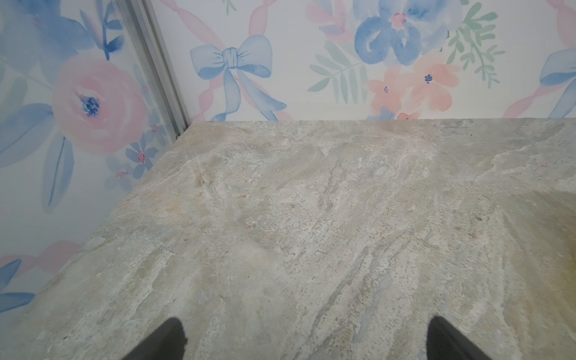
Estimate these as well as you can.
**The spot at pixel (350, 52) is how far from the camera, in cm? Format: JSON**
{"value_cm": 39.8}

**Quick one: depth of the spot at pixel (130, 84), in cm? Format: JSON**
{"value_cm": 39.9}

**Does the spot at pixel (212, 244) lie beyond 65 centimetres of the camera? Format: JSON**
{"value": false}

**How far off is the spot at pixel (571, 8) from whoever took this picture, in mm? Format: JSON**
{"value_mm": 323}

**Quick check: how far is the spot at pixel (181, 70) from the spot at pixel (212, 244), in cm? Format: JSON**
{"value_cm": 32.1}

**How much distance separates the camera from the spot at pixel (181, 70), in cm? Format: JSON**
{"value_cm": 45.1}

